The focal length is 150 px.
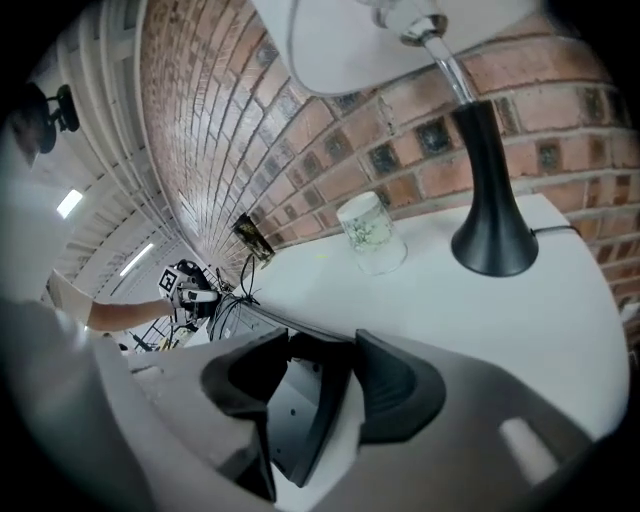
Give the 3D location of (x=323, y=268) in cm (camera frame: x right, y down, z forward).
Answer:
(0.4, 2.5, 28.8)

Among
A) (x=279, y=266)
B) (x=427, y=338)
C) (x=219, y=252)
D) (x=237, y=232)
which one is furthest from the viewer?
(x=219, y=252)

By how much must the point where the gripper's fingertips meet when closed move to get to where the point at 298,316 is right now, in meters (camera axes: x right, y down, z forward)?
(-0.027, 0.039, 0.111)

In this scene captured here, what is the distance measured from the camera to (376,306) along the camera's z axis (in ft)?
0.509

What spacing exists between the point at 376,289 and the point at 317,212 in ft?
0.842

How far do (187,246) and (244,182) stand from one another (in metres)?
5.532

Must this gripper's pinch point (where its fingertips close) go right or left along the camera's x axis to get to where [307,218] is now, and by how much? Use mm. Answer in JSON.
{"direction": "left", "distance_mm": 30}

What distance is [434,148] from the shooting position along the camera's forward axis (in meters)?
0.156

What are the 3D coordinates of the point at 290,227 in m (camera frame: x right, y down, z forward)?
(-0.099, -0.090, 0.477)

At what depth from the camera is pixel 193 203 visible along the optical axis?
3.161 ft

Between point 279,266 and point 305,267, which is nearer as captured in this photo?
point 305,267

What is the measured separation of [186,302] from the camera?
1.026 ft

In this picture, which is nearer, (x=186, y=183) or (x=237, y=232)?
(x=237, y=232)

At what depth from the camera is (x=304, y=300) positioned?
0.790 ft

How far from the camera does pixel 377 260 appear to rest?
0.180 m

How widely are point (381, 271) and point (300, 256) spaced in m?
0.264

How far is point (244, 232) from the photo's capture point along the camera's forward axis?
20.35 inches

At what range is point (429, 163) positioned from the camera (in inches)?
6.85

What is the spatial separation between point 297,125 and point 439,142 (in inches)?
9.59

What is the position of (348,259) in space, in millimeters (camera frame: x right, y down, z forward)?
(48, 7, 262)

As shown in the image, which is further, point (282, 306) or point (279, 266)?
point (279, 266)

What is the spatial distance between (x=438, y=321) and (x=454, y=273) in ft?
0.181

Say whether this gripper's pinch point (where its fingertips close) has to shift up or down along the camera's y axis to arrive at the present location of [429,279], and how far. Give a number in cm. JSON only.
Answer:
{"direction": "up", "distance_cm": 2.8}

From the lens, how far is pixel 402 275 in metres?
0.165

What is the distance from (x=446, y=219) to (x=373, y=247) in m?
0.131

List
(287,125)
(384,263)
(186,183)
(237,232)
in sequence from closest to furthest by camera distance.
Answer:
(384,263)
(287,125)
(237,232)
(186,183)

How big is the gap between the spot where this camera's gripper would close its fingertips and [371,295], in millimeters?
93
